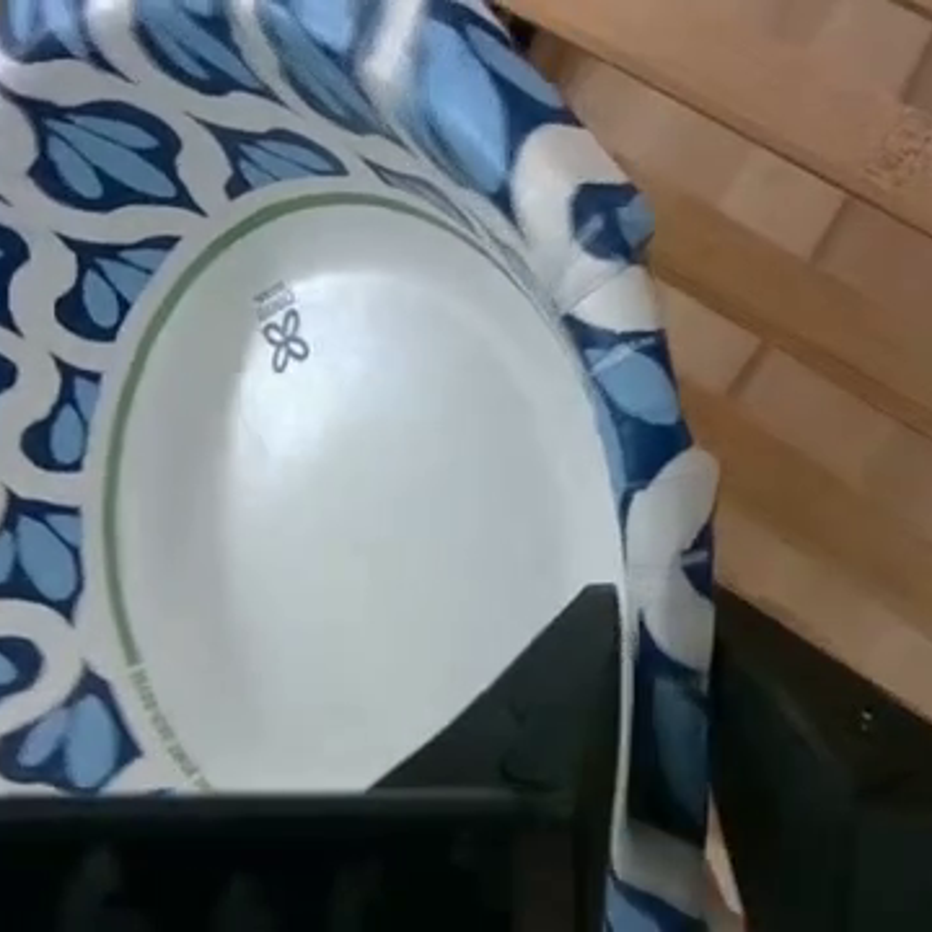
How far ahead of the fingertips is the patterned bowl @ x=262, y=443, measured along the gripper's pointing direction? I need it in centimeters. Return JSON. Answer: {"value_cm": 6.3}
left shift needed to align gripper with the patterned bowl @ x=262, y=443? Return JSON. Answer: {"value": true}
